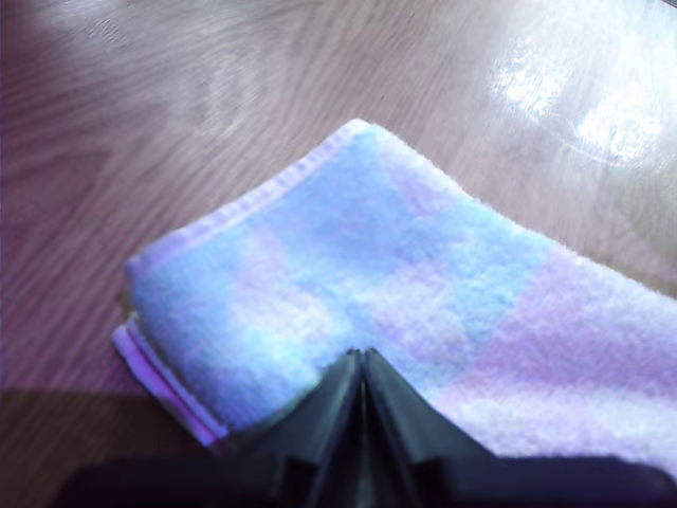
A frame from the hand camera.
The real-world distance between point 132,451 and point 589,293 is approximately 15.6 centimetres.
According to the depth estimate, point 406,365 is 14.5 centimetres from the camera.
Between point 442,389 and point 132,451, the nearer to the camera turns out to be point 132,451.
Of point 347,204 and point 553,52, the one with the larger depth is point 553,52.
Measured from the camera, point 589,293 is 17.5 centimetres away.
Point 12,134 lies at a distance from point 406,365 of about 14.8 centimetres.
